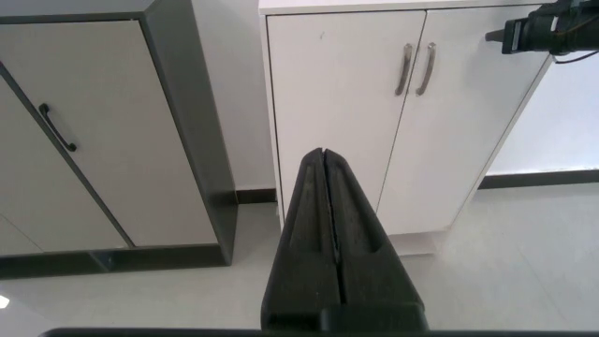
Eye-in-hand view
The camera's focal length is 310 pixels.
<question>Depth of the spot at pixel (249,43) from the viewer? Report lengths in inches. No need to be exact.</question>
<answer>Around 32 inches</answer>
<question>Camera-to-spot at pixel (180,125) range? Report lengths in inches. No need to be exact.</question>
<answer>Around 25 inches</answer>
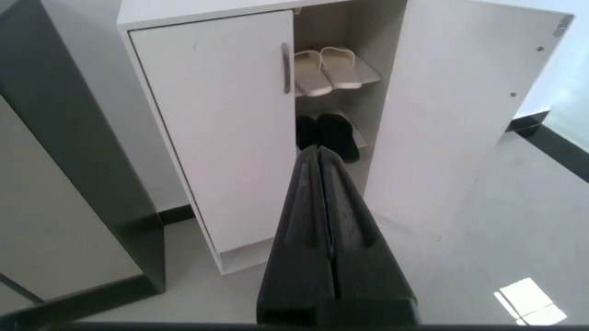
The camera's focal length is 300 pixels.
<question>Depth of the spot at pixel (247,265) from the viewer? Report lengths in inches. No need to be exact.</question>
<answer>Around 41 inches</answer>
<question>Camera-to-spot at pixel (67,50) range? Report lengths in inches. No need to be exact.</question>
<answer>Around 27 inches</answer>
